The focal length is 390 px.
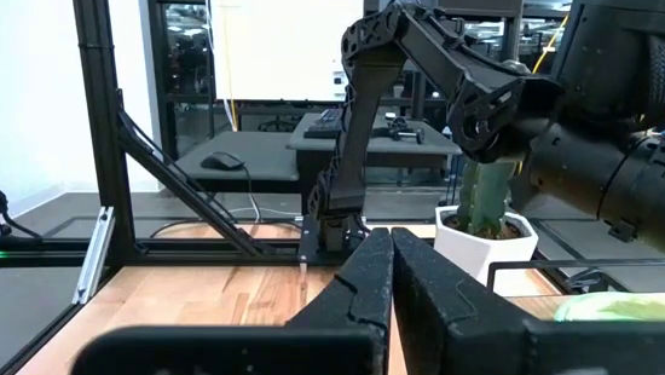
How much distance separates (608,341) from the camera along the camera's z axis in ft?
0.110

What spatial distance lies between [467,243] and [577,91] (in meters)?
0.295

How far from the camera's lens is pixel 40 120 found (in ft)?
9.493

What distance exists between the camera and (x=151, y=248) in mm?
717

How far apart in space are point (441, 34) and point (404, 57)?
0.120 m

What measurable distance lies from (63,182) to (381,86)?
11.099 ft

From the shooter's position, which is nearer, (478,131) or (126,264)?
(478,131)

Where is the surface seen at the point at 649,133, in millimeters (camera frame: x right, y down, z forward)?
(175, -30, 203)

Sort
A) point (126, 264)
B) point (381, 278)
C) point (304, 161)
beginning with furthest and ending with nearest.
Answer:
point (304, 161), point (126, 264), point (381, 278)

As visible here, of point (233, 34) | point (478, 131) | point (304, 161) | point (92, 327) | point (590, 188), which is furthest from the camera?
point (233, 34)

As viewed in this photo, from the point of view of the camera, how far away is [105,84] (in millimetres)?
596

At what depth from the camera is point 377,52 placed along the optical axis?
46.4cm

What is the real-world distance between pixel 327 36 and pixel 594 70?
3024 millimetres

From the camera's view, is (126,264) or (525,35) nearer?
(126,264)

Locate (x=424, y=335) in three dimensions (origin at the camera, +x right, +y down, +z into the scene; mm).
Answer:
(17, 27, 73)

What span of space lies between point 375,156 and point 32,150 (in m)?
2.942

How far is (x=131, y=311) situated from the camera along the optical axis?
1.852 ft

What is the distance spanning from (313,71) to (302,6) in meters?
0.490

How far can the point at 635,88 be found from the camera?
19.2 cm

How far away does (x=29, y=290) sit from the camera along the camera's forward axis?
1.994 feet

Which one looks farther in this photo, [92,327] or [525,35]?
[525,35]

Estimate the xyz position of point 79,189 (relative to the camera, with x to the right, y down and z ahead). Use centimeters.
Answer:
(-202.3, 1.2, 325.5)

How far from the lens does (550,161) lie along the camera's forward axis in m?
0.228
